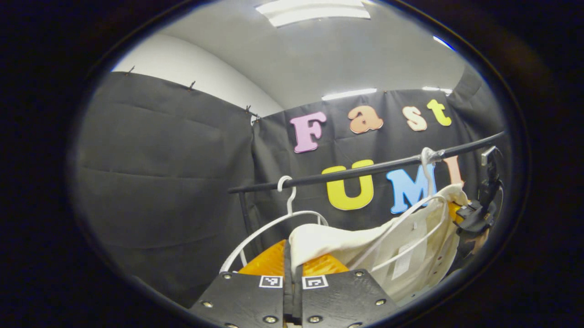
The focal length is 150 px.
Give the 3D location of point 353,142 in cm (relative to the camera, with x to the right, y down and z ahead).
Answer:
(42.6, -18.3, 92.6)

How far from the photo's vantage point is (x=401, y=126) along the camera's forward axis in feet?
2.554

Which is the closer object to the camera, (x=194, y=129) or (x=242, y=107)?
(x=194, y=129)

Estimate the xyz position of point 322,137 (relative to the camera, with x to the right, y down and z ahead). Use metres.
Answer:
(0.233, -0.243, 1.056)

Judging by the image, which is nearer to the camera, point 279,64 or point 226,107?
point 226,107

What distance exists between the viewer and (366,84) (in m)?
2.243

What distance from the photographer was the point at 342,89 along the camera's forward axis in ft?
8.392

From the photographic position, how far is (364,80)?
7.046 feet

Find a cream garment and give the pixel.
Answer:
(365, 243)

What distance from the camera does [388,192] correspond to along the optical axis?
786 mm

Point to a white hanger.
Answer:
(399,220)

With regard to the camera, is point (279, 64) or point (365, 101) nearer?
point (365, 101)

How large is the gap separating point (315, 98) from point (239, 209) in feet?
10.127

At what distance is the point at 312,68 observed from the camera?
213.7 centimetres

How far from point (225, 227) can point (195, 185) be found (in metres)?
0.360

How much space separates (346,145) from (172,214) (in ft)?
3.823

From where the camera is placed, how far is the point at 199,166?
74.3 centimetres

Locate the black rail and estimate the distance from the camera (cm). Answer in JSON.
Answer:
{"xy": [365, 170], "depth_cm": 23.7}

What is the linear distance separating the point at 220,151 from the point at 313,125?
73.5cm

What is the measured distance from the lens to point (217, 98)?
99.8 cm
